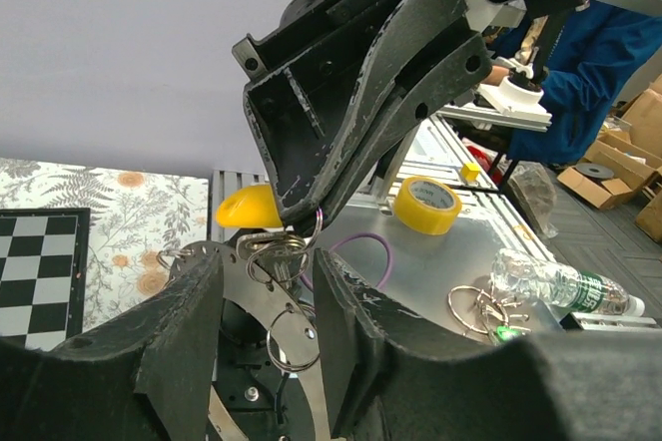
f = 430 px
The depth of the yellow-tagged key seen at column 248, row 207 is 16.1 cm.
At full length, the bottle seen at column 527, row 276 measures close to 22.8 cm.
From the image, the width of the yellow tape roll seen at column 427, row 204 is estimated at 10.0 cm.
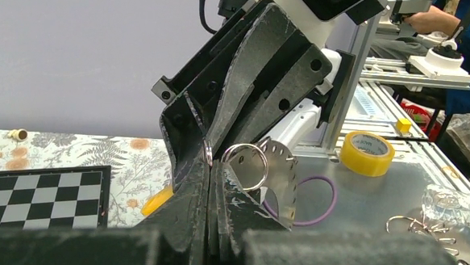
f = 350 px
The depth of the tape roll seen at column 368, row 153 is 75.3 cm.
From the image, the width of the tape roll seen at column 368, row 153 is estimated at 10.2 cm.
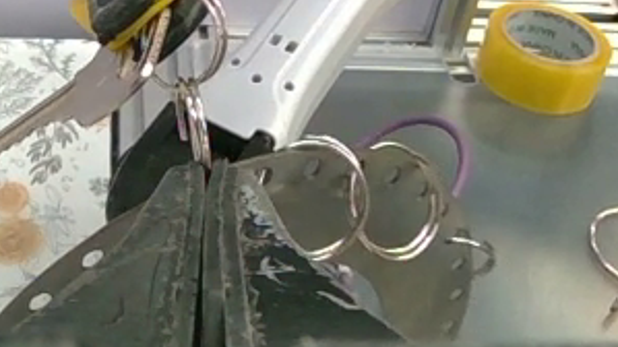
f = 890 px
The depth of the tape roll seen at column 544, row 46 is 78.8 cm.
